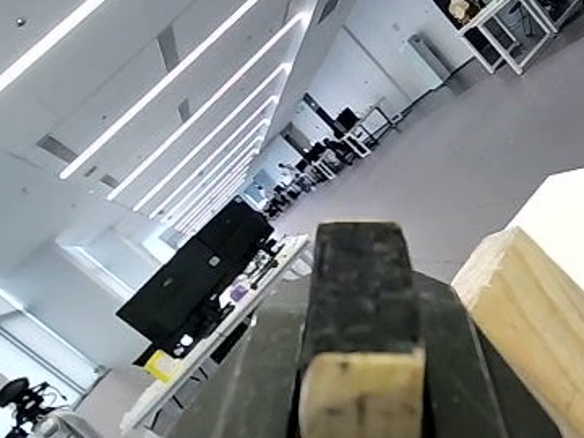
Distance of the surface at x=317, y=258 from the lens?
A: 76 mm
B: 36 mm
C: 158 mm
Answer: A
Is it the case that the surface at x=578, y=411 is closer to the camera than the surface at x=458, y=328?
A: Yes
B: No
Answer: B
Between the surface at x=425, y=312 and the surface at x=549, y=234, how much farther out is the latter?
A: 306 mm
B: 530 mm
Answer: B
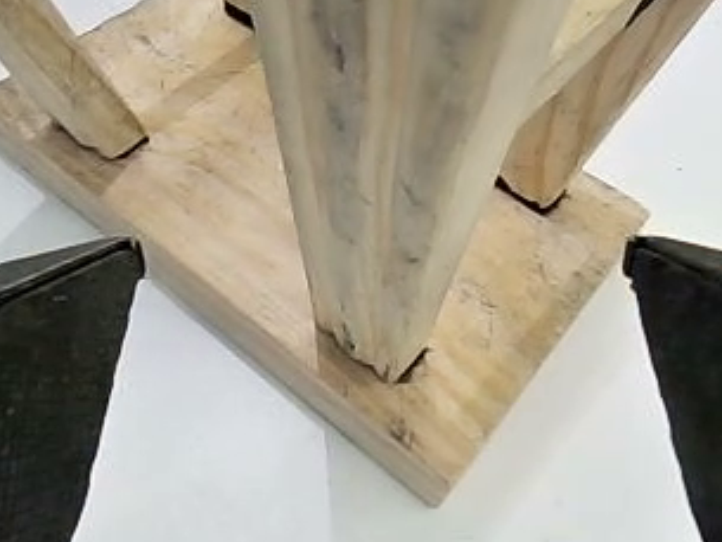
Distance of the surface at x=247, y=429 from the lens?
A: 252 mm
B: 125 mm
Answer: A
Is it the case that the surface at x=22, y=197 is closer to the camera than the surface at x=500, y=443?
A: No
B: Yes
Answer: A
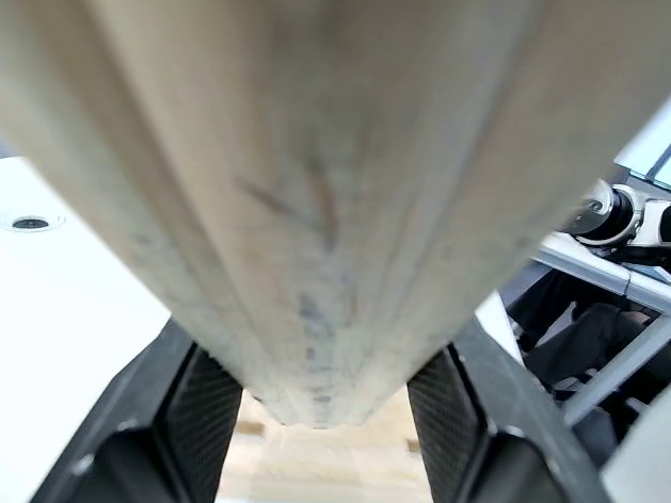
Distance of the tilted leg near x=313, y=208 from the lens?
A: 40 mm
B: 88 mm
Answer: A
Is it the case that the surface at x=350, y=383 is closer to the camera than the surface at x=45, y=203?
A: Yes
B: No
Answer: A
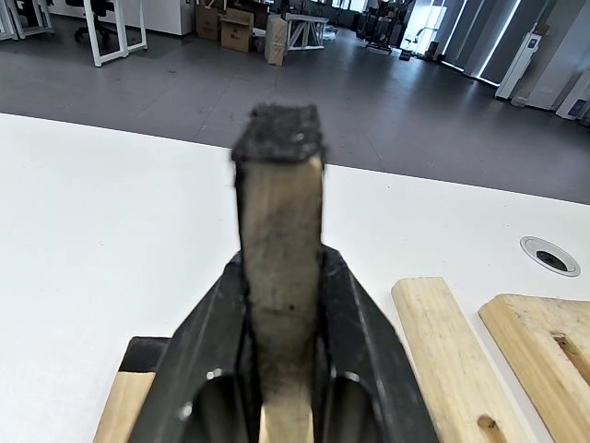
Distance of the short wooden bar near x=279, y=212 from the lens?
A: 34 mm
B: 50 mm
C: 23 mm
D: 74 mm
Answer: B
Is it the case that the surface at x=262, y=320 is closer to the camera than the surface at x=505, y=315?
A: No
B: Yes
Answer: B
